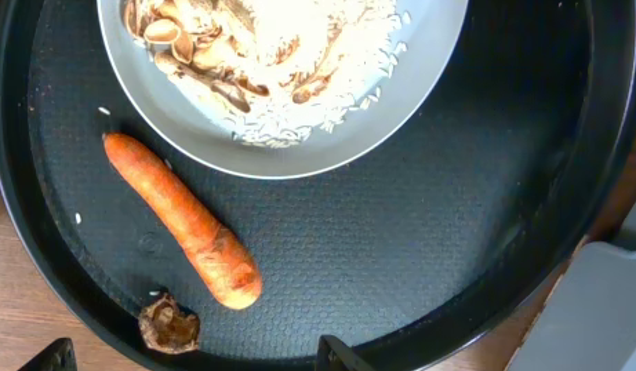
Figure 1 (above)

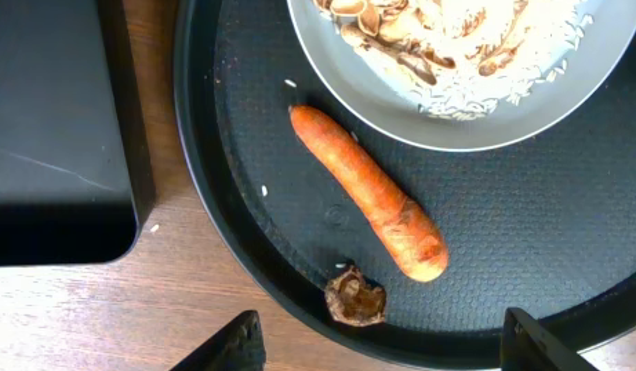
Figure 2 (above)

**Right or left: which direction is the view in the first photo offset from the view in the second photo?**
right

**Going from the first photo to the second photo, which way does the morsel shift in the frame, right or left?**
right

